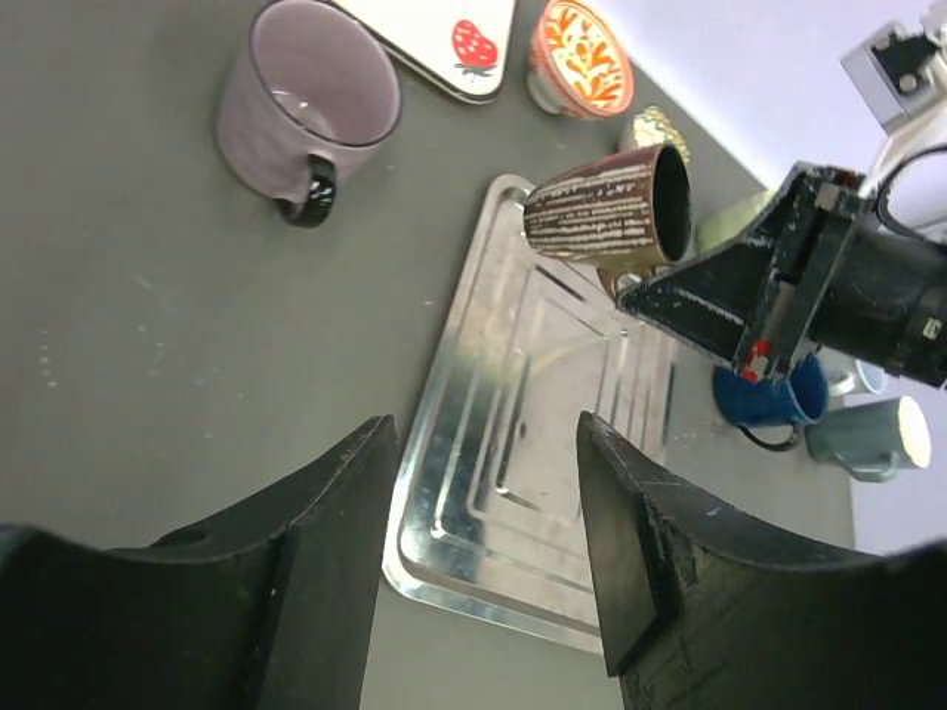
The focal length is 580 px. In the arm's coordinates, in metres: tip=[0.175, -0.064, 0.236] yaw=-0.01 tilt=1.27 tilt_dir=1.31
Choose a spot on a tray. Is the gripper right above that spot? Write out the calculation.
Tray: at (484, 543)
Where the gripper would land: (237, 487)
Offset right in the image ≈ 0.172 m
Offset up in the image ≈ -0.029 m
Image right, in the arm's axes = (cos(yaw), sin(yaw)) = (cos(-0.01), sin(-0.01)) = (1.000, -0.010)
Image up, in the arm's axes = (-sin(yaw), cos(yaw)) = (0.010, 1.000)
Move = offset right · image right + offset up · image up = 0.172 · (1.000, -0.010) + (-0.029) · (0.010, 1.000) = (0.172, -0.031) m
Goal = tip + move = (0.175, -0.064) + (0.172, -0.031) = (0.347, -0.095) m
Length of the move = √(0.172² + (-0.031)²) = 0.175 m
Lined up (within 0.02 m)? 0.175 ≥ 0.02, so no
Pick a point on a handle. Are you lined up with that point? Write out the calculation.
Handle: at (314, 210)
Where the gripper would land: (237, 487)
Offset right in the image ≈ 0.002 m
Offset up in the image ≈ 0.142 m
Image right, in the arm's axes = (cos(yaw), sin(yaw)) = (cos(-0.01), sin(-0.01)) = (1.000, -0.010)
Image up, in the arm's axes = (-sin(yaw), cos(yaw)) = (0.010, 1.000)
Move = offset right · image right + offset up · image up = 0.002 · (1.000, -0.010) + 0.142 · (0.010, 1.000) = (0.003, 0.142) m
Goal = tip + move = (0.175, -0.064) + (0.003, 0.142) = (0.178, 0.078) m
Length of the move = √(0.003² + 0.142²) = 0.142 m
Lined up (within 0.02 m)? 0.142 ≥ 0.02, so no
